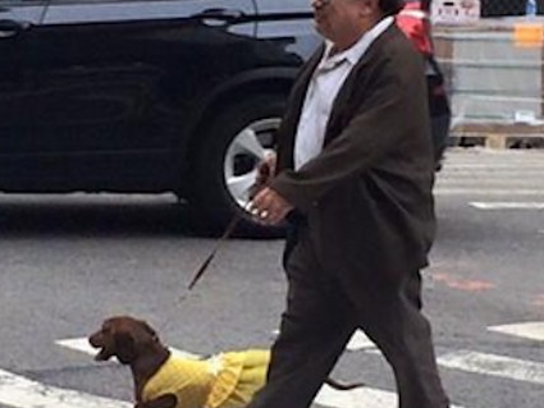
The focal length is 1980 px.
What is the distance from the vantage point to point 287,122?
6.18 metres

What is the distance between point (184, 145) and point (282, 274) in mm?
1094

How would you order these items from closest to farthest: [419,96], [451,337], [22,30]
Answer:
[419,96] → [451,337] → [22,30]

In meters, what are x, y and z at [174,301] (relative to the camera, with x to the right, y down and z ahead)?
(-0.44, 0.44, 8.97)

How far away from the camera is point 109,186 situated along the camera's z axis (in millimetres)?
10459

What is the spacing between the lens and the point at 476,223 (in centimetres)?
1188

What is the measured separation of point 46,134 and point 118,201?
6.27ft

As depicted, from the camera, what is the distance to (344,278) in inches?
235

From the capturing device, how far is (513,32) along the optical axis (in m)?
17.2

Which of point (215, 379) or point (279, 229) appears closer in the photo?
point (215, 379)

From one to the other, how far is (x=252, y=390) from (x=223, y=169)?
14.0ft

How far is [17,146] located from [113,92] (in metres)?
0.57

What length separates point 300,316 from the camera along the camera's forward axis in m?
6.11

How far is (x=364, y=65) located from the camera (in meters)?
5.90

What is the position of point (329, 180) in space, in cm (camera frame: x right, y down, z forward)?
(17, -7, 577)

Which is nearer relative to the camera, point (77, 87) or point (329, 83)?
point (329, 83)

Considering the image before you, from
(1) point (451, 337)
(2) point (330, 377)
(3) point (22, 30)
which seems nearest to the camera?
(2) point (330, 377)

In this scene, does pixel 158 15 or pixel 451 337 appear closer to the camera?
pixel 451 337

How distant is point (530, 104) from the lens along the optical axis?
17279mm

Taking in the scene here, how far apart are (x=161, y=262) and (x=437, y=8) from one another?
25.8 feet

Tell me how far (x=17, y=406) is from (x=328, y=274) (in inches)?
59.8

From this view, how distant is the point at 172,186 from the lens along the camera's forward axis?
10530 millimetres

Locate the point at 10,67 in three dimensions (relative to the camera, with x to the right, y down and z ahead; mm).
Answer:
(-1352, -709, 10222)
